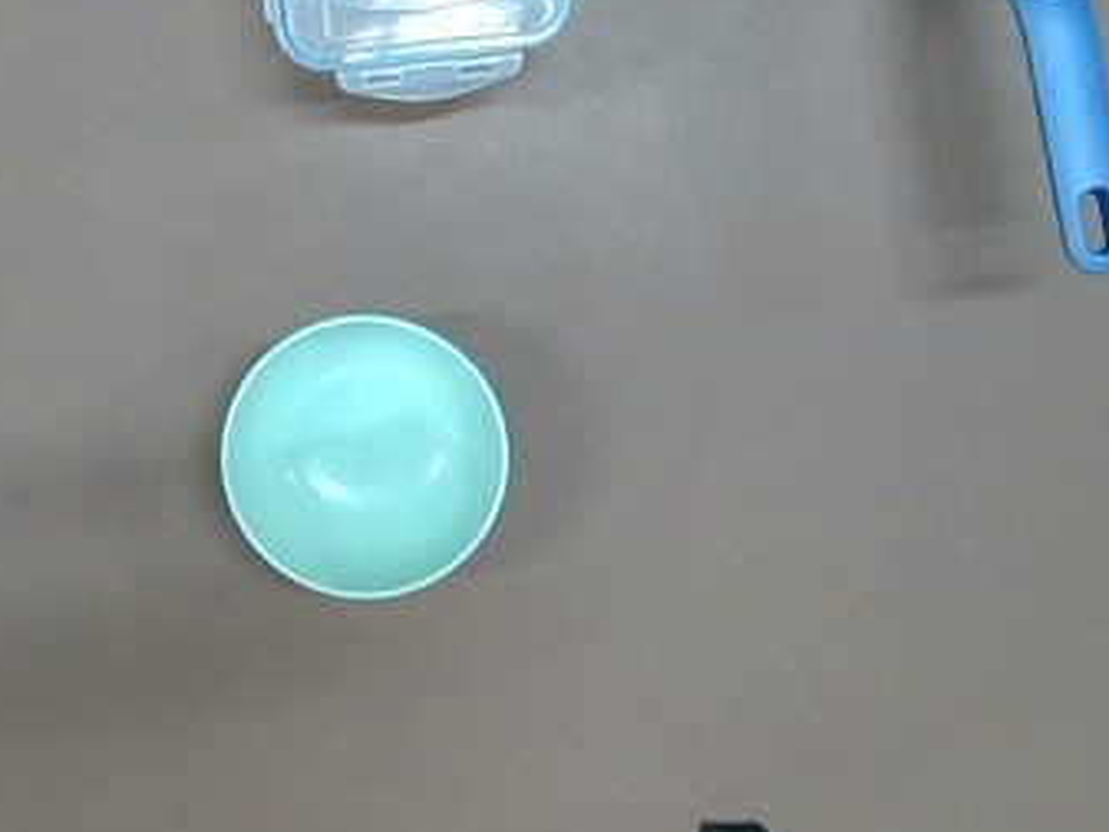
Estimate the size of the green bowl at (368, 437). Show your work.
Physical size ~ 13.9 cm
Opposite edges: (364, 315), (364, 599)
Size in pixels = 599 - 315 = 284 px
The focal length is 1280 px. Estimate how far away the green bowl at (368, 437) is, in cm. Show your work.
Distance from the camera = focal length * physical size / size in pixels = 1280 * 13.9 / 284 = 62.6 cm
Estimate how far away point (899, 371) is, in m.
0.638
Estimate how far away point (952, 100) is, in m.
0.623
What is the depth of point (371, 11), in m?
0.592
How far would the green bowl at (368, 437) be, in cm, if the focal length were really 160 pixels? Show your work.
Distance from the camera = focal length * physical size / size in pixels = 160 * 13.9 / 284 = 7.8 cm
